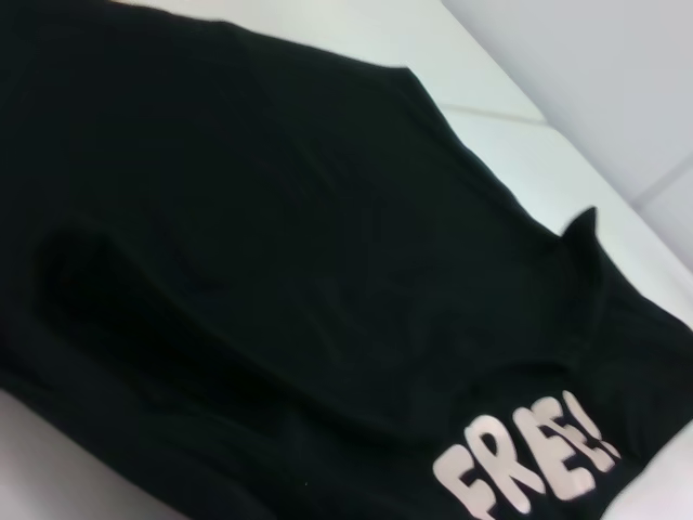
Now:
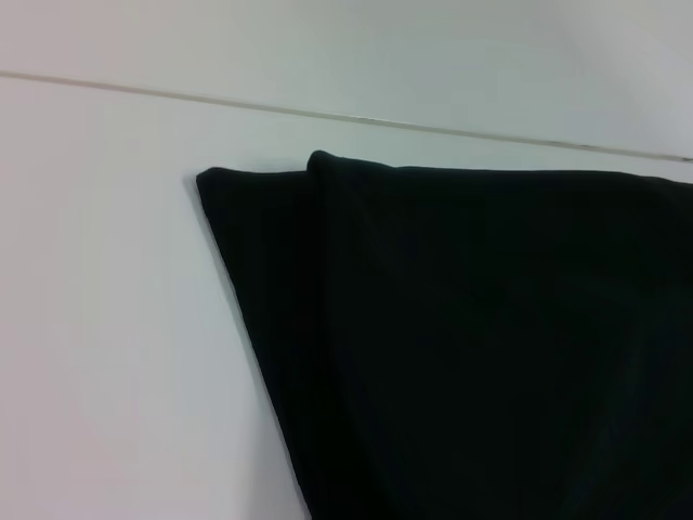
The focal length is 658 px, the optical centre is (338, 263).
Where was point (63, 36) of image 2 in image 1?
out of view
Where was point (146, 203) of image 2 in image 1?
out of view
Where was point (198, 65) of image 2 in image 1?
out of view
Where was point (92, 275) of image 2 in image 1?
out of view
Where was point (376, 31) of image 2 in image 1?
out of view
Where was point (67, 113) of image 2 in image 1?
out of view
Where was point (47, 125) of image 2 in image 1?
out of view
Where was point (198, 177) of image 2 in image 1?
out of view
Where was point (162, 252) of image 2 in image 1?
out of view
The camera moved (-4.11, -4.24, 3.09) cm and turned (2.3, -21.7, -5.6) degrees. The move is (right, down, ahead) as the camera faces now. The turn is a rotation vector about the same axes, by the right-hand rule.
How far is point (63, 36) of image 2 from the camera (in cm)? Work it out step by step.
In image 1: out of view, so can't triangulate
Depth by eye: about 29.8 cm
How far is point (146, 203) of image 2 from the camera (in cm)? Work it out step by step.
In image 1: out of view, so can't triangulate
Depth by eye: about 26.3 cm
